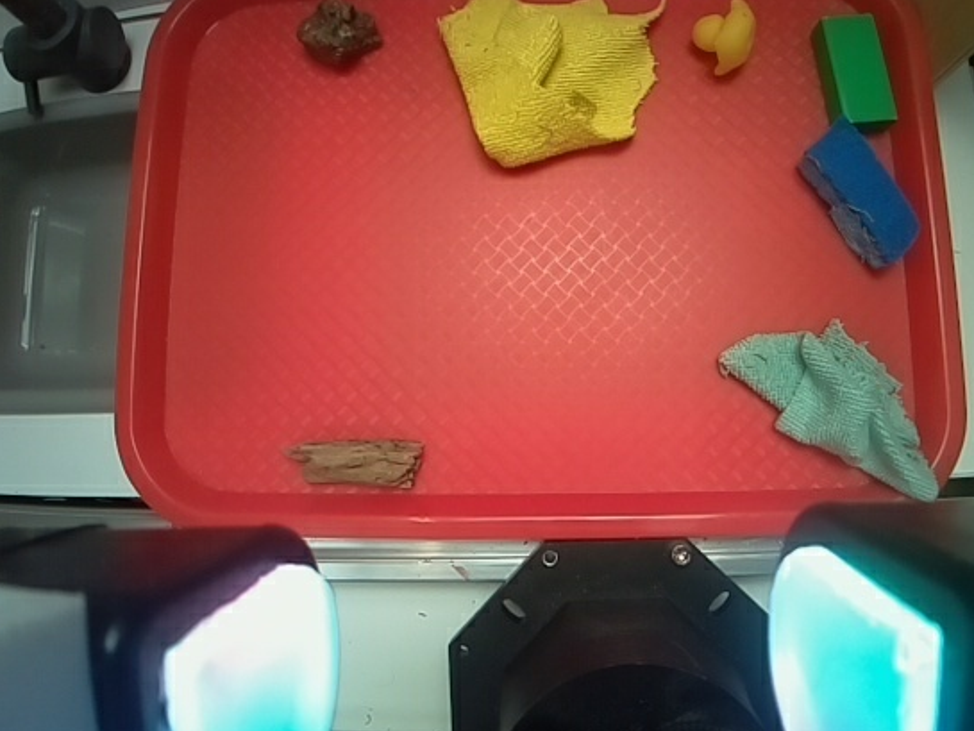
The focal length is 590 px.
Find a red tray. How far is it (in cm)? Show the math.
Location: (436, 306)
Edge pixels: (125, 246), (947, 235)
Apparent size = √((947 − 125)² + (246 − 235)²) = 822 px
True size ≈ 41.8 cm
Distance from the camera = focal length × true size / apparent size = 590 × 41.8 / 822 = 30.0 cm
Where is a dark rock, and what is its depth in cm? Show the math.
Location: (340, 33)
Edge pixels: (306, 50), (369, 12)
Apparent size = √((369 − 306)² + (50 − 12)²) = 74 px
True size ≈ 3.9 cm
Distance from the camera = focal length × true size / apparent size = 590 × 3.9 / 74 = 31.1 cm
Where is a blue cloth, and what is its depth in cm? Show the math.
Location: (826, 401)
Edge pixels: (810, 444), (886, 368)
Apparent size = √((886 − 810)² + (444 − 368)²) = 107 px
True size ≈ 5.3 cm
Distance from the camera = focal length × true size / apparent size = 590 × 5.3 / 107 = 29.2 cm
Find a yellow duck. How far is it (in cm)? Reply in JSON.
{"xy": [724, 38], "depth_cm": 29.6}
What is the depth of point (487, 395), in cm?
29.7
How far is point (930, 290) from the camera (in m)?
0.286
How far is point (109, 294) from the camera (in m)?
0.319
